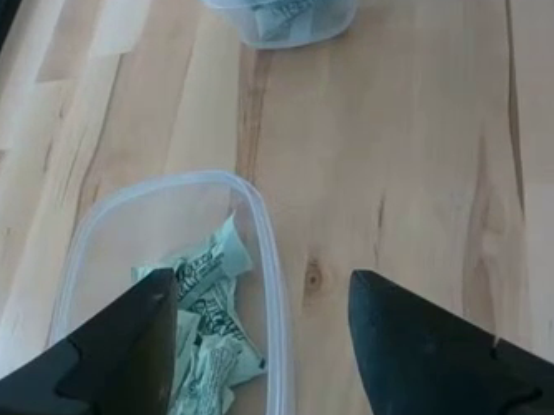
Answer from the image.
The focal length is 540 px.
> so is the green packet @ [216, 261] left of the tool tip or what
yes
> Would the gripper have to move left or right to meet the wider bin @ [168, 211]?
left
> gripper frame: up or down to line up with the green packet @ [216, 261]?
down
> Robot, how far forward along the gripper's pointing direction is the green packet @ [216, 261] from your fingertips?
11.1 centimeters
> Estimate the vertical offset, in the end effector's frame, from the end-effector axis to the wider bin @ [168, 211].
down by 5.0 centimeters
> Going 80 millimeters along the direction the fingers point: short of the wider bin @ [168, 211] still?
yes
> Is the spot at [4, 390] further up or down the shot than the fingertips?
down
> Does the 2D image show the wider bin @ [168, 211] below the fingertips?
no
